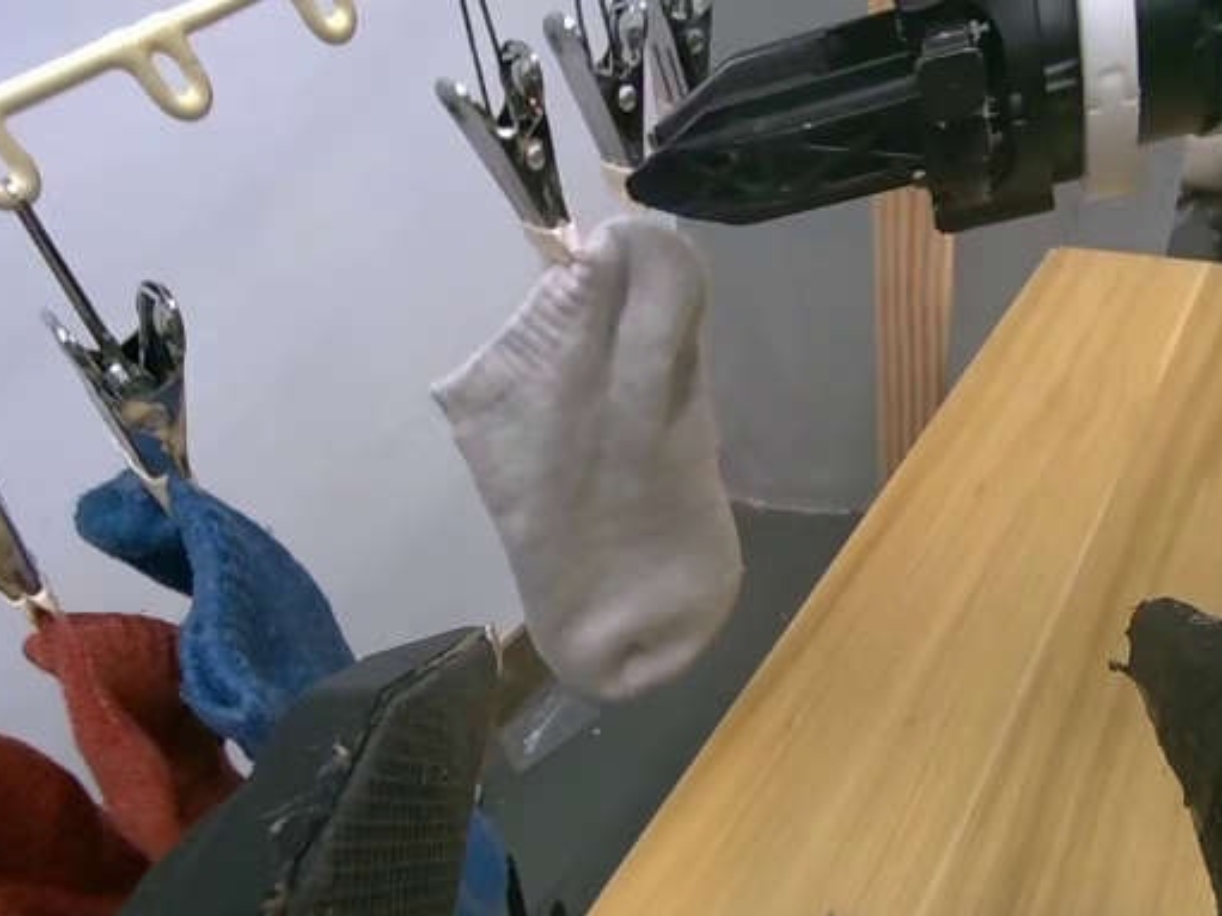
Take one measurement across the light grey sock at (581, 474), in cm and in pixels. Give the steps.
True size ≈ 7.0 cm
Edges: (492, 511), (714, 421)
Apparent size = √((714 - 492)² + (511 - 421)²) = 240 px
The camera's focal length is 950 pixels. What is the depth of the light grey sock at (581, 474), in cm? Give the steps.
Distance from the camera = focal length · true size / apparent size = 950 · 7.0 / 240 = 27.7 cm
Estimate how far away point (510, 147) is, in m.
0.219
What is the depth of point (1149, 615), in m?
0.107
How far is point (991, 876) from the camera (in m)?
0.292
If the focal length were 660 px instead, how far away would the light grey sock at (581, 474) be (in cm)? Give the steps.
Distance from the camera = focal length · true size / apparent size = 660 · 7.0 / 240 = 19.2 cm
